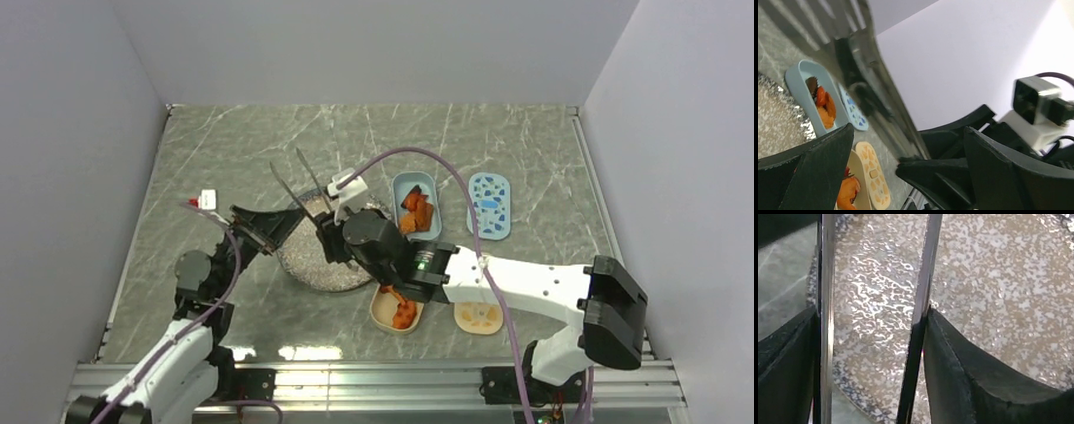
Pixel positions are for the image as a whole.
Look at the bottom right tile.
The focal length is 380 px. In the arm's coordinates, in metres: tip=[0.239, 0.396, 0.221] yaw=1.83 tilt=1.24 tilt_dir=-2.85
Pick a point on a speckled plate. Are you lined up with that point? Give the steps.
Speckled plate: at (992, 281)
Spot straight below the gripper: (907, 372)
Error right in the picture ≈ 0.080 m
Error up in the picture ≈ 0.081 m
Picture right, in the arm's axes = (cos(yaw), sin(yaw)) = (cos(1.83), sin(1.83)) = (-0.256, 0.967)
Picture up, in the arm's axes = (-sin(yaw), cos(yaw)) = (-0.967, -0.256)
Move = error right × picture right + error up × picture up = 0.080 × (-0.256, 0.967) + 0.081 × (-0.967, -0.256) = (-0.099, 0.057) m
Goal = tip + move = (0.239, 0.396) + (-0.099, 0.057) = (0.140, 0.453) m
Length of the move = √((-0.099)² + 0.057²) = 0.114 m
Lined up (within 0.02 m)? 0.114 ≥ 0.02, so no
